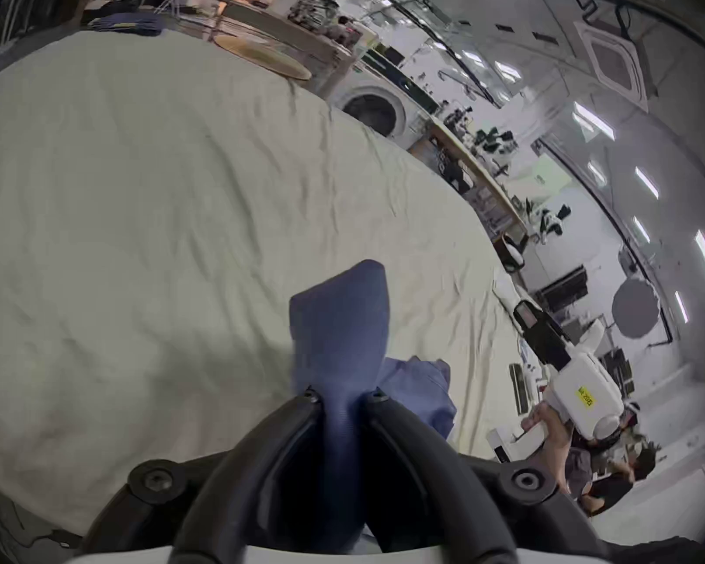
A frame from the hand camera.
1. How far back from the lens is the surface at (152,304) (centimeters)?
It's 18.5 centimeters away.
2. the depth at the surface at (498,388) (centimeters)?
53.2 centimeters.
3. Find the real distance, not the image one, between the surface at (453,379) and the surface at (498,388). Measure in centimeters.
Approximately 21.5 centimeters.
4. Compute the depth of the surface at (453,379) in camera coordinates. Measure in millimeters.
I'd say 438 millimeters.
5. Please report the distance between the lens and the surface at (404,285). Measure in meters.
Depth: 0.468 meters.
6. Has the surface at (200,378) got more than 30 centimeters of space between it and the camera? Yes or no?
no
